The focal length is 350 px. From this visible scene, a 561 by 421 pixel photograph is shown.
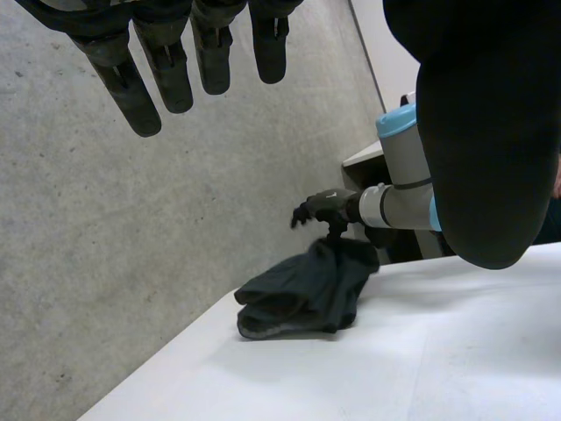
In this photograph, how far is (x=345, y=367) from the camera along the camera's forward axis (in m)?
0.442

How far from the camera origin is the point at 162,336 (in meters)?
0.742

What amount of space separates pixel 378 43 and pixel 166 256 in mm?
2215

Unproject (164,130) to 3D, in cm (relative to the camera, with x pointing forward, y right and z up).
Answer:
(86.5, -29.5, 21.0)

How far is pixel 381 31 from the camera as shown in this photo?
232.4cm

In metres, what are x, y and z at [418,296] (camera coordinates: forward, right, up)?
(0.541, 0.216, -0.132)

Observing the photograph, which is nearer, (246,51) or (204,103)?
(204,103)

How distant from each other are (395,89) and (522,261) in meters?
2.151

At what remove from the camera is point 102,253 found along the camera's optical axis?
674 mm

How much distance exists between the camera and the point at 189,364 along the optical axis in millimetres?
611

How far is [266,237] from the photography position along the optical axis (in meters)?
1.106

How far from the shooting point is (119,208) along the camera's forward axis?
723mm

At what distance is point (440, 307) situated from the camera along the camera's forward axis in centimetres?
49.2

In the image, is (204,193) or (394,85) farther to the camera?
(394,85)

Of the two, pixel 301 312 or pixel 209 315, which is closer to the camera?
pixel 301 312

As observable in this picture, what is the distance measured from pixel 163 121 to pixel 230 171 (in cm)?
24.4

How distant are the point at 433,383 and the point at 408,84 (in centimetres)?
239.5

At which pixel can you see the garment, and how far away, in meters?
(306, 289), 0.534 meters
